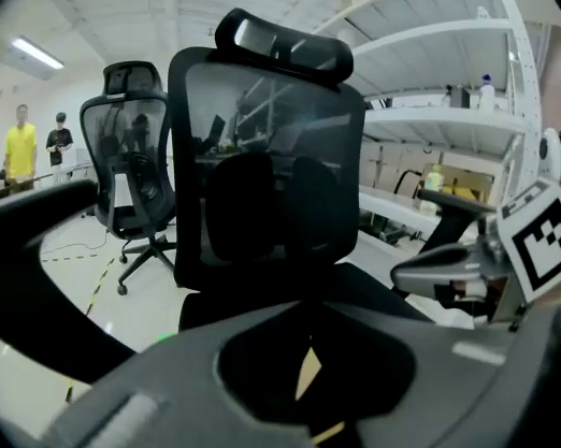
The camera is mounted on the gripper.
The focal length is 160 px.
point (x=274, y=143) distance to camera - 0.319 metres
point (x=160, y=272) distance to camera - 0.881 metres
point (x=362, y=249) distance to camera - 1.020 metres
